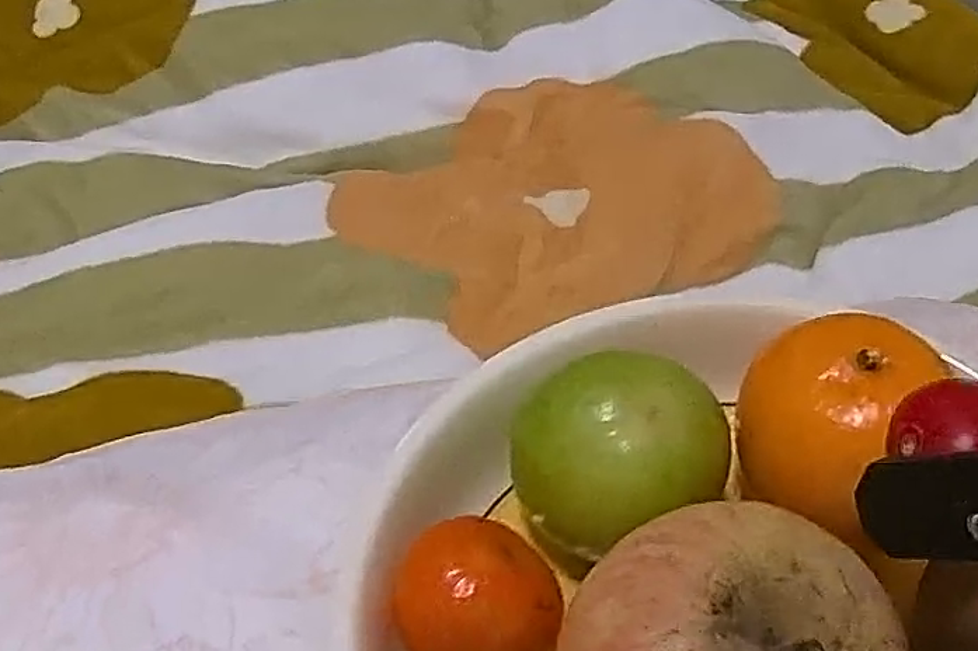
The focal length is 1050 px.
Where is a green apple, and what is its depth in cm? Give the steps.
Location: (618, 438)
Opposite edges: (518, 494), (715, 394)
Span in the image = sqrt((715 - 518)**2 + (494 - 394)**2) = 221 px
Real span ~ 5.3 cm
Distance from the camera = focal length * real span / span in the image = 1050 * 5.3 / 221 = 25.2 cm
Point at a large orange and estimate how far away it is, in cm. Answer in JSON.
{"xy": [820, 393], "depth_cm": 23.6}
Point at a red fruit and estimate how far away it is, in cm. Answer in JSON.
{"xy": [960, 413], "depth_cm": 18.1}
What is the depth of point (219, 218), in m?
0.657
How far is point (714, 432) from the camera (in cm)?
24.0
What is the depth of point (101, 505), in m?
0.299
